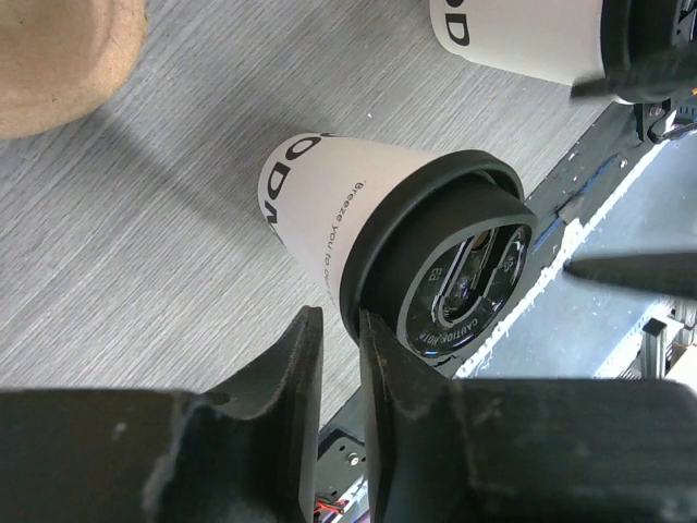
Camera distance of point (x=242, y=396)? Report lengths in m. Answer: 0.074 meters
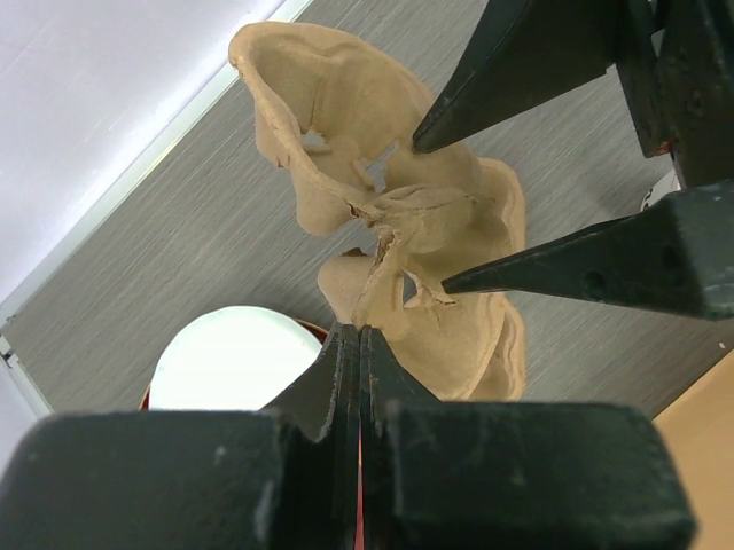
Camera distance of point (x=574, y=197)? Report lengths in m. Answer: 0.413 meters
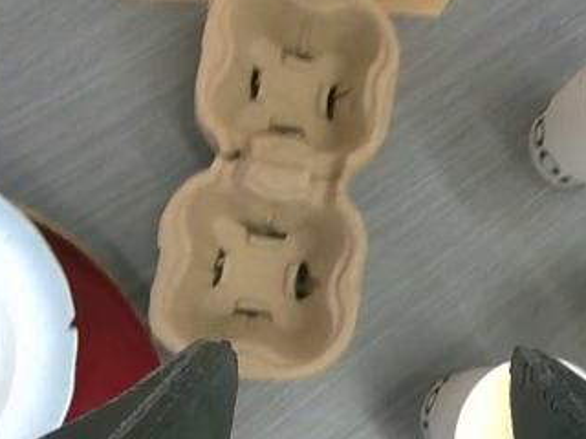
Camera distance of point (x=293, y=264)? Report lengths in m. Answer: 0.406 meters
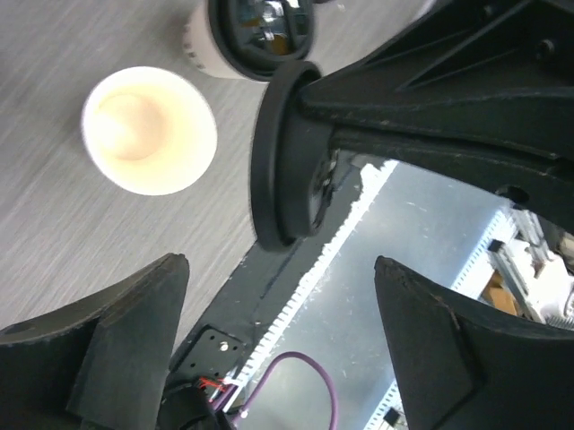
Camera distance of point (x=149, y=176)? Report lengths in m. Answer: 0.262 meters
